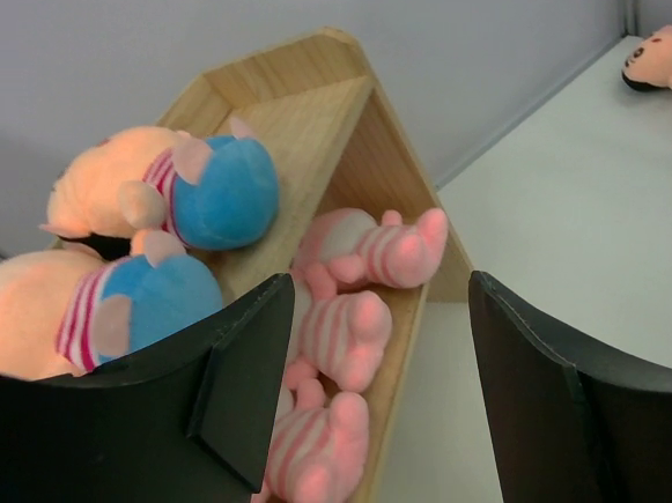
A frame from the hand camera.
How far would my fingertips travel in a straight line to get to the pink toy at 348,251? Don't use digits.
=> Thirty-five centimetres
Question for the scene: gripper goes 20 centimetres ahead in its facing direction — is the pink-and-white striped plush animal at 340,334 still beyond it? Return a boolean.
=> False
Left or right: which way must the jaws travel to line up with the pink-and-white striped plush animal at 340,334?
=> Left
